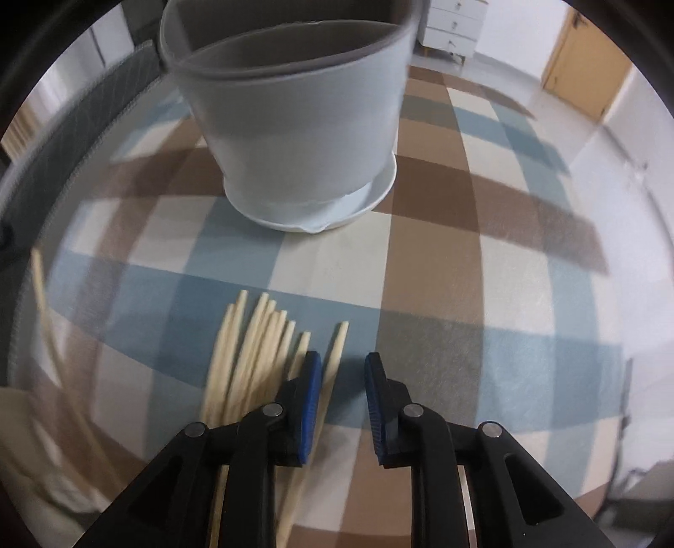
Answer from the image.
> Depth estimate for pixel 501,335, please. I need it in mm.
135mm
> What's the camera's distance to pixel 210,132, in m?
0.085m
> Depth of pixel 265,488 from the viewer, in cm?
4.9cm
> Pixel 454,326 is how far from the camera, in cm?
13.7cm
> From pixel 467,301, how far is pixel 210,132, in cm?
16.0cm
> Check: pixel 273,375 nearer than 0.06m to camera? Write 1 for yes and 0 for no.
0
